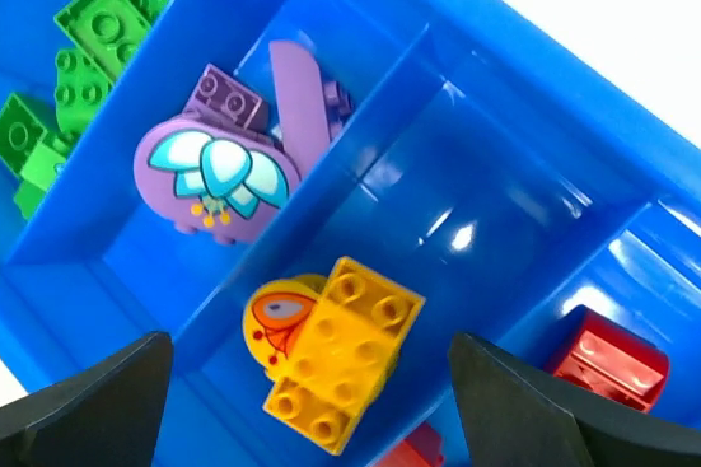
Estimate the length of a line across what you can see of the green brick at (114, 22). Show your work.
Real size ≈ 3.0 cm
Edge pixels: (84, 50), (133, 5)
Size in the image = √((133 - 84)² + (50 - 5)²) = 67 px
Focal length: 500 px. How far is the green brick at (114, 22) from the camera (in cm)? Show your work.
Distance from the camera = focal length · real size / size in the image = 500 · 3.0 / 67 = 22.4 cm
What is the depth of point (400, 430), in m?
0.174
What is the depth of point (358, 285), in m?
0.179
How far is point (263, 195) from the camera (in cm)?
19.1
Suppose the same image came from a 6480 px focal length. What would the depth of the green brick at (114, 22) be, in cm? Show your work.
Distance from the camera = focal length · real size / size in the image = 6480 · 3.0 / 67 = 290.1 cm
